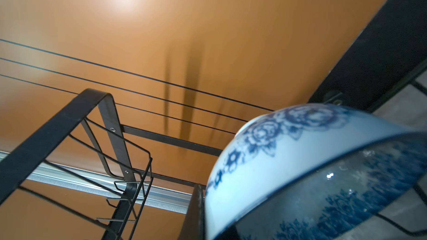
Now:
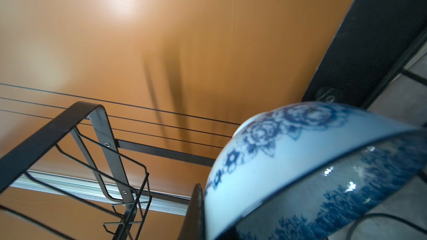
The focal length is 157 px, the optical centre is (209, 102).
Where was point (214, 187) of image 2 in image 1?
on the gripper
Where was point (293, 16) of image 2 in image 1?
out of view
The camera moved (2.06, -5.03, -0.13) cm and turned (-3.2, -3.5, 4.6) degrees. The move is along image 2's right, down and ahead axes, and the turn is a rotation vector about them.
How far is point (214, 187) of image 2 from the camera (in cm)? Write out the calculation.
In image 1: it moves with the camera, so can't triangulate
Estimated depth ≈ 7.1 cm
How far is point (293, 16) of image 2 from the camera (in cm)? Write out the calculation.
In image 1: out of view, so can't triangulate
Estimated depth ≈ 14.0 cm
